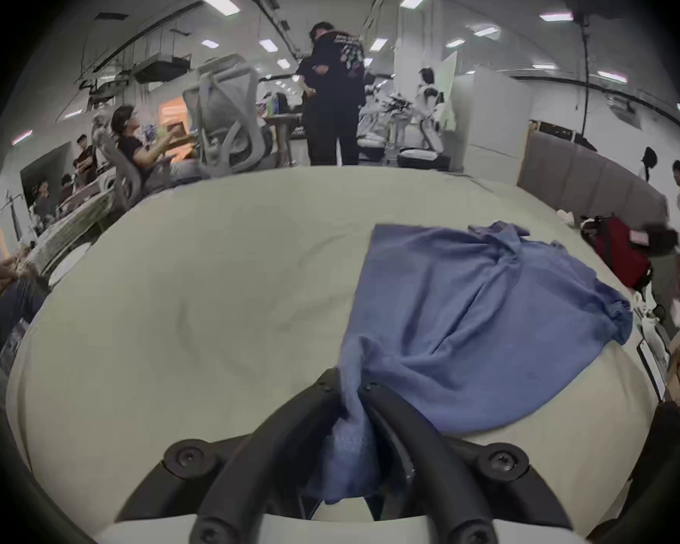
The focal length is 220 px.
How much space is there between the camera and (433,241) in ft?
1.050

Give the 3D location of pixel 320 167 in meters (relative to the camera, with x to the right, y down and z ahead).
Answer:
(-0.082, -0.429, 0.828)

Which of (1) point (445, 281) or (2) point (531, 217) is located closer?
(1) point (445, 281)

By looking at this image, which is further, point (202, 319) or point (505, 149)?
point (505, 149)

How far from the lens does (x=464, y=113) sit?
2.189 metres

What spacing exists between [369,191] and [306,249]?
32.4 centimetres

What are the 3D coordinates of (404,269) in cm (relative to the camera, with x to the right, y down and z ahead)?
(8.0, -0.3, 26.3)

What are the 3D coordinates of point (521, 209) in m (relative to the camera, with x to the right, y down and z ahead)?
(0.636, -0.229, 0.571)

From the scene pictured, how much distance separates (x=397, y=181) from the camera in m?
0.660

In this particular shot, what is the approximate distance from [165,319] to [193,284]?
69 mm

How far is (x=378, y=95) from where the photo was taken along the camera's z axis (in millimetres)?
2624

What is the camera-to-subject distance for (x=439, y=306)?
0.212m

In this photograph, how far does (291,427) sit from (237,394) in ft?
0.444

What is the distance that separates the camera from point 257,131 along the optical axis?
962 millimetres

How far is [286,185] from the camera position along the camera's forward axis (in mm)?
628

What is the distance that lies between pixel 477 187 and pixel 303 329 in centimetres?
86.7

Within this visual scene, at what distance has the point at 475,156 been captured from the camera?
2394 millimetres

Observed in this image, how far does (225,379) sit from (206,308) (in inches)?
4.18

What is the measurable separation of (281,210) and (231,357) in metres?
0.357

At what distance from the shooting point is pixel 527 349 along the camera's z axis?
0.533 ft

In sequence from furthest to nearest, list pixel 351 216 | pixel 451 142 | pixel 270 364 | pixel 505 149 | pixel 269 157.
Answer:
1. pixel 451 142
2. pixel 505 149
3. pixel 269 157
4. pixel 351 216
5. pixel 270 364

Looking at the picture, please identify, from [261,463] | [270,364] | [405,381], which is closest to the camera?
[261,463]

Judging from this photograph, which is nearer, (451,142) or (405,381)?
(405,381)
